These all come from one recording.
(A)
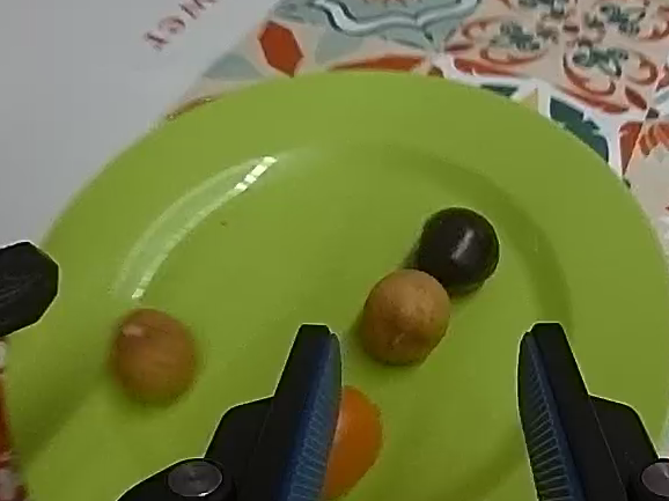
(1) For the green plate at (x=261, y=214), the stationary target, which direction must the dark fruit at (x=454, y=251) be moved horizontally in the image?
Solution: left
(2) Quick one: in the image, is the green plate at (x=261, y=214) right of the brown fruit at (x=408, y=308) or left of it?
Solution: left
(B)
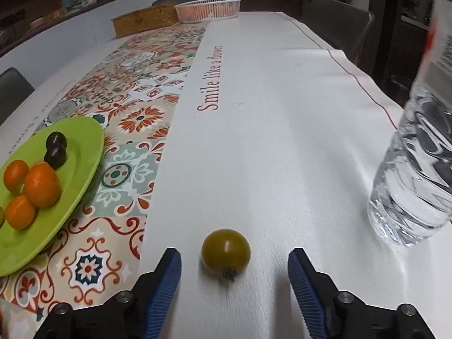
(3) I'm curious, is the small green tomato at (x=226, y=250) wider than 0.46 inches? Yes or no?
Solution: Yes
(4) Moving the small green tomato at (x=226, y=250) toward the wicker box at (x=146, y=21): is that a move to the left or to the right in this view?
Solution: left
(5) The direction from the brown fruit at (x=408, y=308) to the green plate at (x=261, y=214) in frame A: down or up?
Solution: up
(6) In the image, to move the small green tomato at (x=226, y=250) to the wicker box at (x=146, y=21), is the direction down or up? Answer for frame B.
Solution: up
